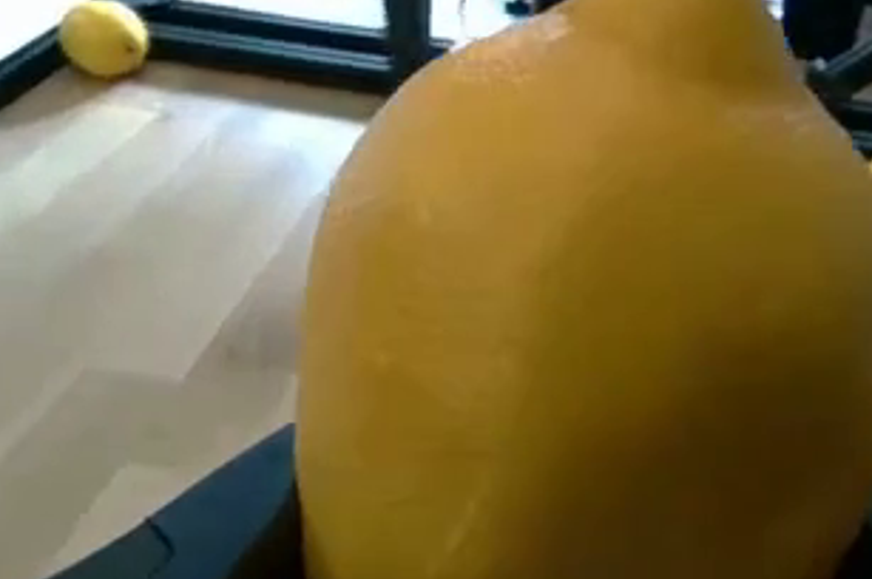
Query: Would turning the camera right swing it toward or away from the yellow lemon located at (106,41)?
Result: away from
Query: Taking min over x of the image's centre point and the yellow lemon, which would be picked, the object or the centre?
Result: the object
